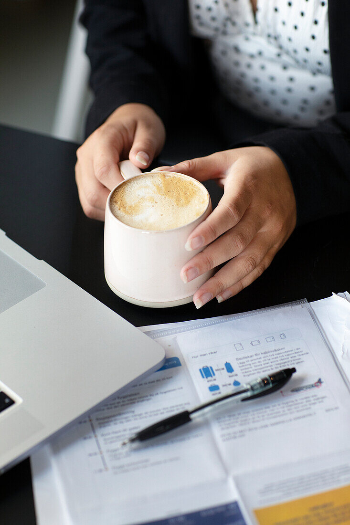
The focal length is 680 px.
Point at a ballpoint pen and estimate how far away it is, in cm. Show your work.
Position in the image: (238, 394)
Endpoints: (123, 443), (294, 371)
Size in the image = sqrt((294 - 123)^2 + (443 - 371)^2) = 186 px
Actual size: about 13.5 cm
Depth = focal length * actual size / size in the image = 680 * 13.5 / 186 = 49.4 cm
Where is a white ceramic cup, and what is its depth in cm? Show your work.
Position in the image: (149, 257)
Endpoints: (120, 163), (167, 306)
Size in the image = sqrt((167 - 120)^2 + (306 - 163)^2) = 151 px
Actual size: about 11.6 cm
Depth = focal length * actual size / size in the image = 680 * 11.6 / 151 = 52.2 cm
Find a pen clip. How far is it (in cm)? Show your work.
Position in the image: (267, 390)
Endpoints: (241, 400), (289, 378)
Size in the image = sqrt((289 - 241)^2 + (400 - 378)^2) = 53 px
Actual size: about 3.9 cm
Depth = focal length * actual size / size in the image = 680 * 3.9 / 53 = 50.0 cm
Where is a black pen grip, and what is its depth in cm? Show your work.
Position in the image: (164, 425)
Endpoints: (136, 437), (189, 414)
Size in the image = sqrt((189 - 136)^2 + (437 - 414)^2) = 58 px
Actual size: about 4.0 cm
Depth = focal length * actual size / size in the image = 680 * 4.0 / 58 = 46.9 cm
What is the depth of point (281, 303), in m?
0.573
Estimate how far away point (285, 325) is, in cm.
54.9
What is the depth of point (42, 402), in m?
0.477
